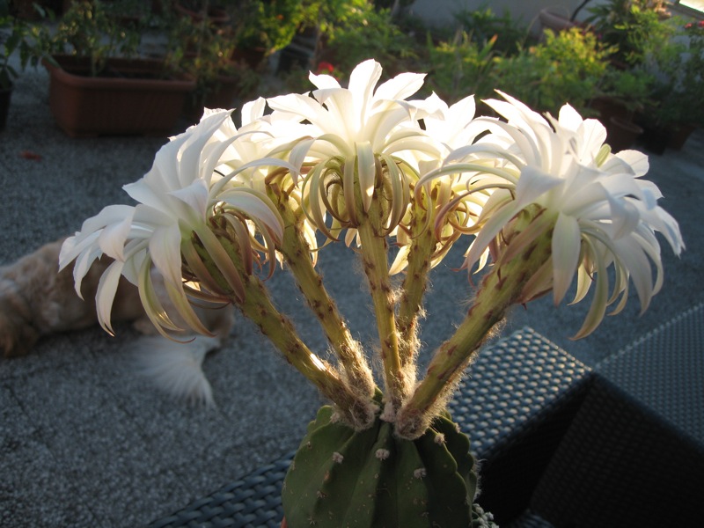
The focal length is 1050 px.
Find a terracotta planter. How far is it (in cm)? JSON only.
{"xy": [114, 99], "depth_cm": 356.6}
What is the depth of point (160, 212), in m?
1.436
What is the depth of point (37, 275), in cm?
255.8
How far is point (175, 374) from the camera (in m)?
2.570
